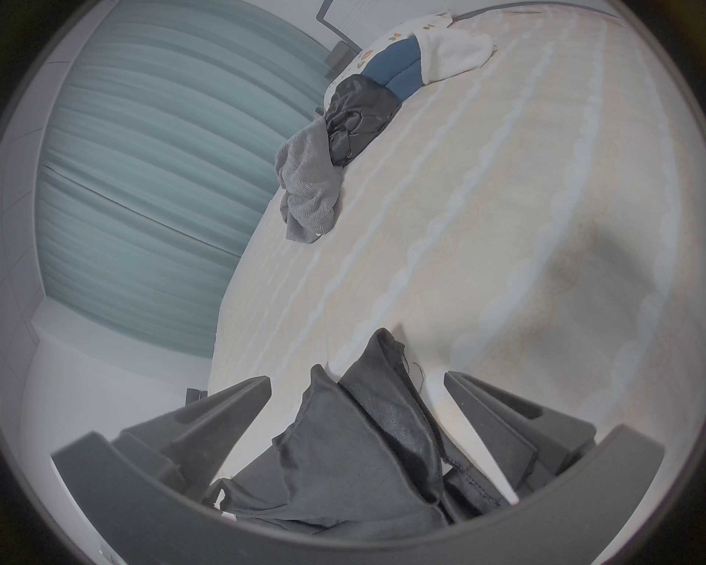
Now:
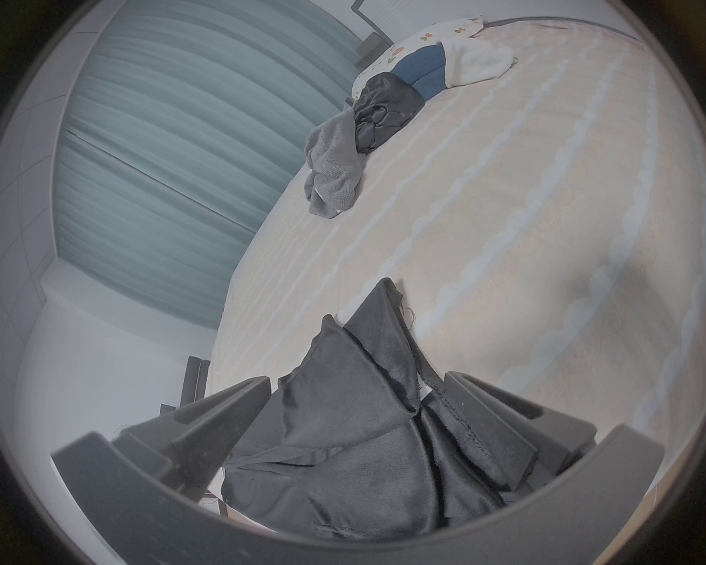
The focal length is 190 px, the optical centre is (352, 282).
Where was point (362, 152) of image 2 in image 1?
[338, 164]
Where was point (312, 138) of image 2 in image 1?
[280, 155]
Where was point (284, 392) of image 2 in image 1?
[281, 453]
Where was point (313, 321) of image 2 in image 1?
[302, 370]
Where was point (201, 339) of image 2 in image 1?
[197, 370]
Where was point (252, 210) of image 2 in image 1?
[235, 234]
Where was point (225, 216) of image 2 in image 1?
[208, 243]
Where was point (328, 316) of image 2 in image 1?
[317, 367]
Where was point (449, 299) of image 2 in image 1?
[467, 353]
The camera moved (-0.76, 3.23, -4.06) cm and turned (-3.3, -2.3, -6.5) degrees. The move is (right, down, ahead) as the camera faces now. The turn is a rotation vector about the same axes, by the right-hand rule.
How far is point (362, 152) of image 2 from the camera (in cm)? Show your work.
Same point in image 1: (338, 164)
Lens distortion: too large to triangulate
Depth ≈ 36.5 cm
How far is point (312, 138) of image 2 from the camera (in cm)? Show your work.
Same point in image 1: (280, 155)
Lens distortion: too large to triangulate
Depth ≈ 32.1 cm
